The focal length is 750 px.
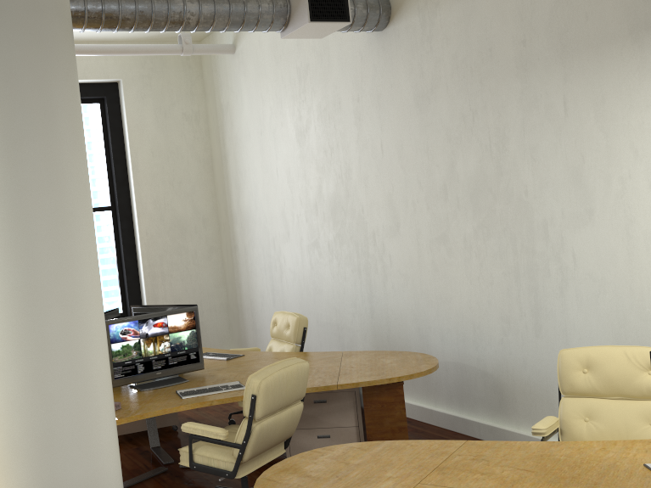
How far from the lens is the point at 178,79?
32.7 feet

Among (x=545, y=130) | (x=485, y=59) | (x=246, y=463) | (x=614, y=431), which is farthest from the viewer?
(x=485, y=59)

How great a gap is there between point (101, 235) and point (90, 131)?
8.32ft

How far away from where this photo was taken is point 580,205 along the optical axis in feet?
17.3

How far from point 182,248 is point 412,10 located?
4.80 metres

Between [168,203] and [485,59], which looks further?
[168,203]

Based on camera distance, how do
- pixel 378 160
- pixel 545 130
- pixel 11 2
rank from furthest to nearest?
pixel 378 160
pixel 545 130
pixel 11 2

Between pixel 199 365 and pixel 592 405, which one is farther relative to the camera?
pixel 199 365

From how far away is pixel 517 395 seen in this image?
594cm

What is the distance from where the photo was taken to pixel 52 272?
2686 millimetres

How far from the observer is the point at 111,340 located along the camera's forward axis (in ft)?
17.8

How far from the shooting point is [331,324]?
8.05 m

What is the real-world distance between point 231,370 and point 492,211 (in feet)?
7.72

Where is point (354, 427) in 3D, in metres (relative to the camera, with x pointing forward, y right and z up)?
(5.54, 0.20, -1.32)

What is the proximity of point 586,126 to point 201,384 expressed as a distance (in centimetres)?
317

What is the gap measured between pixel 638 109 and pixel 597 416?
1843mm

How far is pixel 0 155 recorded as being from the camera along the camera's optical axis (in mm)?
2620

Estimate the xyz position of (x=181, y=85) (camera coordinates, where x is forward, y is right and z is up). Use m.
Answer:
(9.98, -1.94, 2.14)

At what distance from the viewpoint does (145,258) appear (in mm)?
9661

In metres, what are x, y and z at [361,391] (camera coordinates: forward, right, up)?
(5.93, 0.26, -1.14)

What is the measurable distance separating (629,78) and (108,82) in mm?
6739

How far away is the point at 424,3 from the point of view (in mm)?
6313
